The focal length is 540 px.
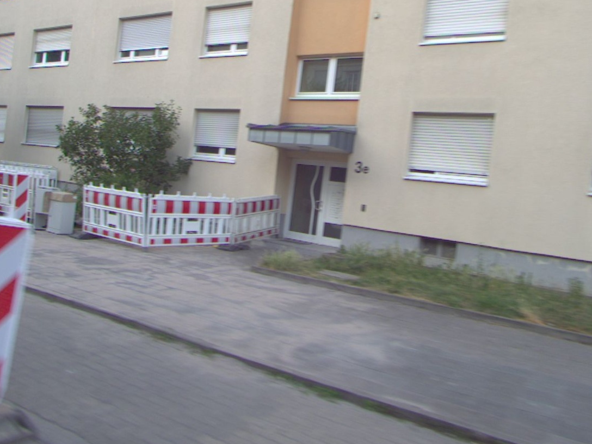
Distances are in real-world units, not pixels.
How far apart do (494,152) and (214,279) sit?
5947 mm

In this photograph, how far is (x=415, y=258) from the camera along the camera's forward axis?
10.5 metres

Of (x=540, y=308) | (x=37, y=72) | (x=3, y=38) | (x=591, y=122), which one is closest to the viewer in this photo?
(x=540, y=308)

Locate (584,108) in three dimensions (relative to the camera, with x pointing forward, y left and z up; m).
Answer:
(9.68, -5.17, 1.96)

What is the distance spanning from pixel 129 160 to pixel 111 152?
0.49m

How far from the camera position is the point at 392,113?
460 inches

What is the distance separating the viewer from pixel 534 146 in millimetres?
10115

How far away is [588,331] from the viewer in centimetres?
709

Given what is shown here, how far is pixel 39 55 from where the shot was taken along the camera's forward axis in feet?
65.7

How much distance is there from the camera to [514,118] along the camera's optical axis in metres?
10.3

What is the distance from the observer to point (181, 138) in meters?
15.2

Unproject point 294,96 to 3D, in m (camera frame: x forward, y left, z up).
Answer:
(13.62, 0.05, 3.08)

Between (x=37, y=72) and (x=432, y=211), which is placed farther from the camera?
(x=37, y=72)

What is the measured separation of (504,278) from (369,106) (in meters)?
4.98

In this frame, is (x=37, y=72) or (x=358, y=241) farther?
(x=37, y=72)

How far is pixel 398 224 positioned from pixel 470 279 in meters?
2.48

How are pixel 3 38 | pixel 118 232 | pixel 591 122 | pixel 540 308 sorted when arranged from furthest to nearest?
pixel 3 38 > pixel 118 232 > pixel 591 122 > pixel 540 308

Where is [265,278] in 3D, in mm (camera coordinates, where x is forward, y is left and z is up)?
(8990, 506, -899)

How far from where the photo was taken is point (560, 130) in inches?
389

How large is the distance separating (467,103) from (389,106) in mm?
1678

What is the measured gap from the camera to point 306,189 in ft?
48.7

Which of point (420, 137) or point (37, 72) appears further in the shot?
point (37, 72)

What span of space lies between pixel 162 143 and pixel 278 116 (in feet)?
10.5
